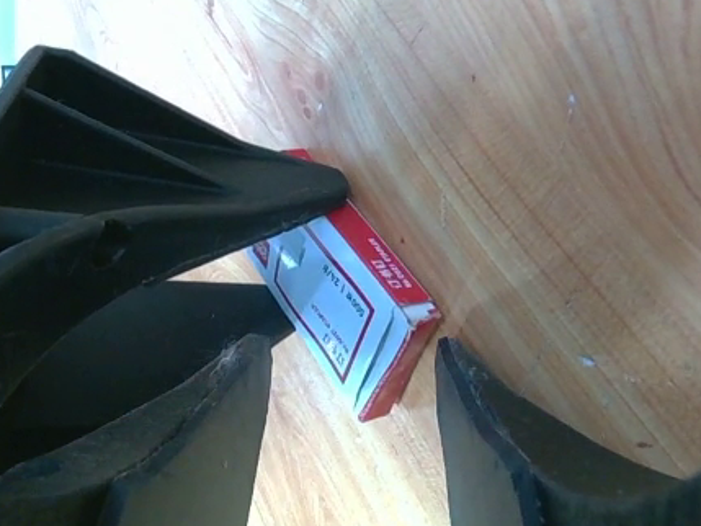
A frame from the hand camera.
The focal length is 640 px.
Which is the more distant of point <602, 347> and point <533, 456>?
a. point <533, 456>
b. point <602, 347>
b. point <602, 347>
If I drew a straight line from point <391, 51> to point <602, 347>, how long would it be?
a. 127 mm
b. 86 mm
b. 86 mm
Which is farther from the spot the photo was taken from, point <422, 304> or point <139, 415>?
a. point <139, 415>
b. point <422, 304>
b. point <422, 304>
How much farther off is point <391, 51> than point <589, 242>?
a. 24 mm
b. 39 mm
b. 39 mm
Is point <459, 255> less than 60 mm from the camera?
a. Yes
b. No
b. No
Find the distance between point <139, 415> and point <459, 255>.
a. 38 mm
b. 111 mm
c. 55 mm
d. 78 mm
d. 78 mm
